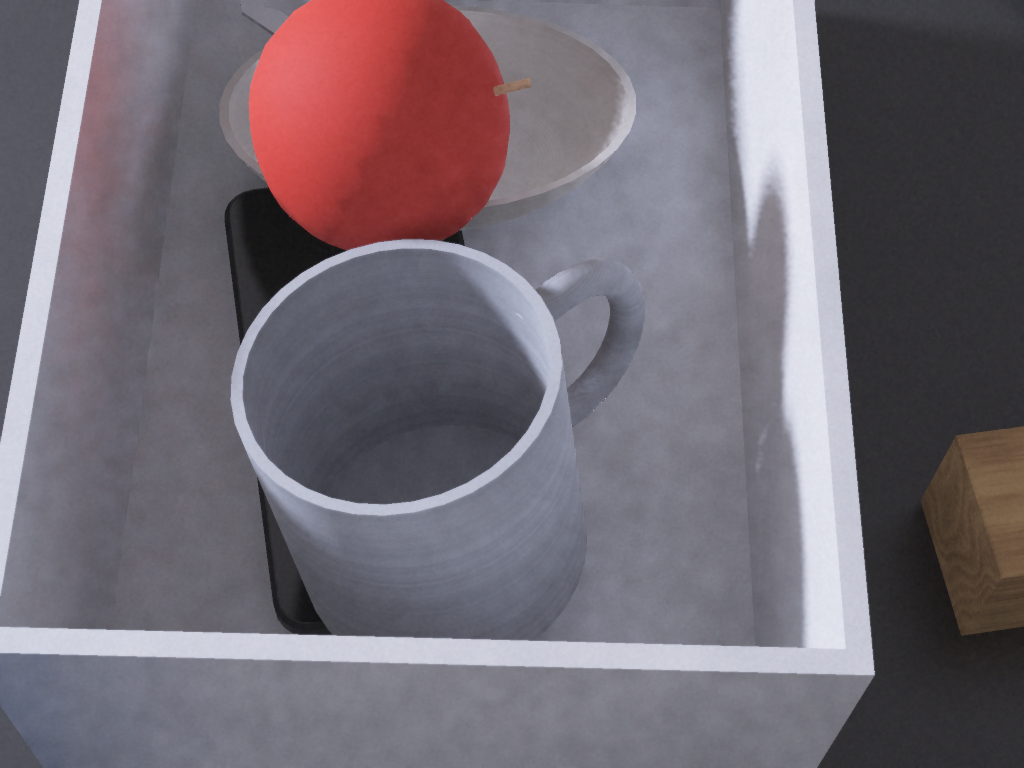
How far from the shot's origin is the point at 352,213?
0.454 metres

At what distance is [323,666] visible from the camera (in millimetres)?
386

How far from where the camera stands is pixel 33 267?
0.430 meters

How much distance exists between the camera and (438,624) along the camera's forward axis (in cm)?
45.9

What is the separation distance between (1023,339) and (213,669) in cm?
30.5

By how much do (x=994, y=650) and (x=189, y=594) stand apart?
23.8cm

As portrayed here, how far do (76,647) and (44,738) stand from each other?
2.51 inches

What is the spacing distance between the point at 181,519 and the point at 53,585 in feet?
0.298

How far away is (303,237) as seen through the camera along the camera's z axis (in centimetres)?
56.7

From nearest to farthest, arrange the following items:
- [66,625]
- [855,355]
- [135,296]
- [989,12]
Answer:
[66,625]
[135,296]
[855,355]
[989,12]

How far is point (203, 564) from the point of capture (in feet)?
1.702

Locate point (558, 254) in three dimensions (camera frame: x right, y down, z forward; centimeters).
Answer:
(1.5, -4.3, 57.6)

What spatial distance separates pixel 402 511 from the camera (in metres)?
0.411

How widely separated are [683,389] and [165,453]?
0.163m

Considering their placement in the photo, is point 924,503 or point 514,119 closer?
point 924,503

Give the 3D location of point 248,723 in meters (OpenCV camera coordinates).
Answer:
(-0.064, 0.082, 0.421)

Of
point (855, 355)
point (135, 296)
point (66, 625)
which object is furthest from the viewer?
point (855, 355)

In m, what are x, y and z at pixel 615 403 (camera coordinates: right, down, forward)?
(0.033, 0.006, 0.550)

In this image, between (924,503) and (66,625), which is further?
(924,503)

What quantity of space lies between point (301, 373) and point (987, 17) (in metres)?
0.310

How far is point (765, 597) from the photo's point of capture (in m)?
0.496

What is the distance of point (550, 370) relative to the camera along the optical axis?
43.0 cm

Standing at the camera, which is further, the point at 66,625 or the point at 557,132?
the point at 557,132
